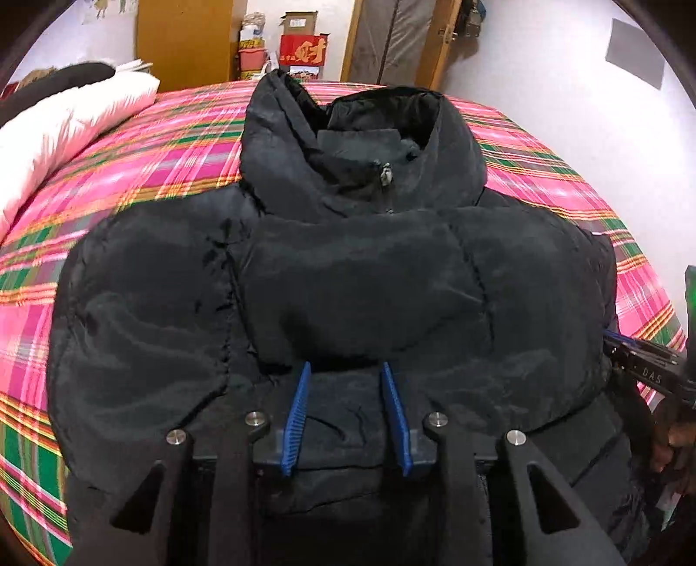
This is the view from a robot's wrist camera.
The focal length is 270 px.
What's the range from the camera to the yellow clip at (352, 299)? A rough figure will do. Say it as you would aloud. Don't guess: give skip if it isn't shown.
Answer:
skip
Depth-wise, the large black puffer jacket at (348, 278) or the surface at (508, 148): which comes first? Don't guess: give skip if it isn't shown.
Answer:
the large black puffer jacket at (348, 278)
Now determine: the surface at (205, 379) or the surface at (220, 213), which is farther from the camera?
Answer:
the surface at (220, 213)
What's the depth to the surface at (339, 238)? A rough figure will do. Say it as you would aloud.
Answer:
thirteen centimetres
